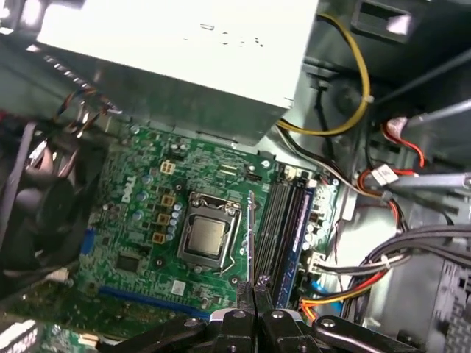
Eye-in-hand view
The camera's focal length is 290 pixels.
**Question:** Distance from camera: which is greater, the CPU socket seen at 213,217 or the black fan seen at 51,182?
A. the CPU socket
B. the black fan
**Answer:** A.

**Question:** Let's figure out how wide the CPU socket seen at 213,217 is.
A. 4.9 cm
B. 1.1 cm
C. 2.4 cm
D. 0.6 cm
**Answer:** A.

